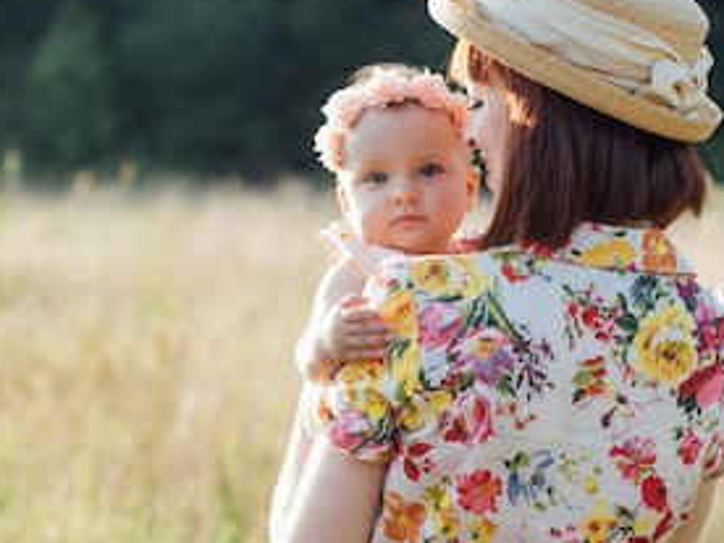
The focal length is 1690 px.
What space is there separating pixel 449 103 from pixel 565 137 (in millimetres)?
167

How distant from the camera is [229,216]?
1144 centimetres

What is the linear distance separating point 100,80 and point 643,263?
1063 inches

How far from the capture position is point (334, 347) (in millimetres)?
1689

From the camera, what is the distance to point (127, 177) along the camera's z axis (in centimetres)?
940

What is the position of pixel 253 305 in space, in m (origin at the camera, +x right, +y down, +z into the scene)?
(-0.43, 0.13, 6.66)

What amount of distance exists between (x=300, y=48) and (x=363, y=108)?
26.9m

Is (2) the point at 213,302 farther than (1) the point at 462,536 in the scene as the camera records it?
Yes

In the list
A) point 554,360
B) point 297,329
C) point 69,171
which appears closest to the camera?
point 554,360

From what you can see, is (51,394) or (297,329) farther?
(297,329)

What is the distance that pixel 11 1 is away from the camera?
31.3m

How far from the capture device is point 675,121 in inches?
68.4

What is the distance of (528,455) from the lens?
5.74 ft

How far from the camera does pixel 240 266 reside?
904cm

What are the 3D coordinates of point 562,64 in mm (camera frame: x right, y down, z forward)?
(205, -211, 1716)

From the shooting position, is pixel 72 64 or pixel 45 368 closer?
pixel 45 368

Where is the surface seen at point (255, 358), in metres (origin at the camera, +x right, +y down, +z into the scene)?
(-0.37, 0.30, 5.93)

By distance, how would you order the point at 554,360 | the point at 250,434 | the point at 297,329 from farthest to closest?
1. the point at 297,329
2. the point at 250,434
3. the point at 554,360

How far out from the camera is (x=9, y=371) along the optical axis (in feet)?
18.6

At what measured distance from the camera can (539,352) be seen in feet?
5.65

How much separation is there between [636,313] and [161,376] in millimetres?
3726

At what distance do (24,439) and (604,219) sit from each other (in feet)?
11.0

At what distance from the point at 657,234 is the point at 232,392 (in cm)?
352
